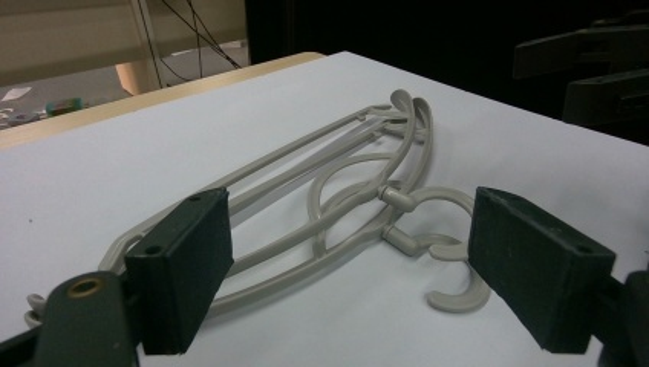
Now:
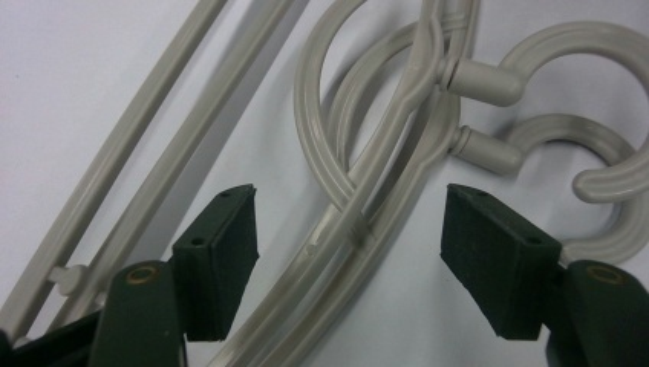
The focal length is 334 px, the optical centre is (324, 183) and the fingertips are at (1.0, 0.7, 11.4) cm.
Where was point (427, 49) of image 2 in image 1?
[376, 180]
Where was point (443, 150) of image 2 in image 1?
[376, 230]
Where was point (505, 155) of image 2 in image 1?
[409, 242]
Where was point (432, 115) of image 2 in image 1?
[377, 216]
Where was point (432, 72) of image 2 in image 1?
[374, 188]
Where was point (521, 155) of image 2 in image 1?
[417, 244]
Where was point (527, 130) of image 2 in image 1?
[426, 237]
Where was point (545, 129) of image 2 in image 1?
[436, 239]
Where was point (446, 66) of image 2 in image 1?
[381, 188]
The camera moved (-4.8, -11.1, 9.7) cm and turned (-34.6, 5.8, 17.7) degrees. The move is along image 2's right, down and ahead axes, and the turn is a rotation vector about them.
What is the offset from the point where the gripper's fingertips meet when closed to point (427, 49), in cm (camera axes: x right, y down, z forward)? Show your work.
Same point in image 1: (376, 180)
Lens distortion: small
Without the rotation = (376, 180) rotated by (34.6, -5.8, -17.7) degrees = (309, -62)
Disparity in x = 309 − 427 = -118 px
Pixels from centre = 309 − 324 = -15 px
Depth = (focal length × move right − pixels from centre × move ahead) ÷ disparity = (334 × (-4.8) − (-15) × 9.7) ÷ (-118) = (-1603.2 − (-145.5)) ÷ (-118) = -1457.7 ÷ (-118) = 12.4 cm
Right of the camera = (x − centre x) × depth ÷ focal length = (427 − 324) × 12.4 ÷ 334 = 3.8 cm
Down from the camera = (y − centre y) × depth ÷ focal length = (49 − 183) × 12.4 ÷ 334 = -5.0 cm
From the fingertips = (right, down, depth) − fingertips = (3.8, -5.0, 12.4) − (1.0, 0.7, 11.4) = (2.8, -5.7, 1.0) cm
Would the fingertips close on that exact spot? no
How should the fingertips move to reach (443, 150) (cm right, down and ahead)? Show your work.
Same point in image 1: (376, 230)
Lens distortion: small
Without the rotation = (376, 230) rotated by (34.6, -5.8, -17.7) degrees = (324, 4)
Disparity in y = 4 − 150 = -146 px
Pixels from centre = 4 − 183 = -179 px
Depth = (focal length × move down − pixels from centre × move ahead) ÷ disparity = (334 × (-11.1) − (-179) × 9.7) ÷ (-146) = (-3707.4 − (-1736.3)) ÷ (-146) = -1971.1 ÷ (-146) = 13.5 cm
Right of the camera = (x − centre x) × depth ÷ focal length = (443 − 324) × 13.5 ÷ 334 = 4.8 cm
Down from the camera = (y − centre y) × depth ÷ focal length = (150 − 183) × 13.5 ÷ 334 = -1.3 cm
From the fingertips = (right, down, depth) − fingertips = (4.8, -1.3, 13.5) − (1.0, 0.7, 11.4) = (3.8, -2.0, 2.1) cm
Would the fingertips close on that exact spot? no
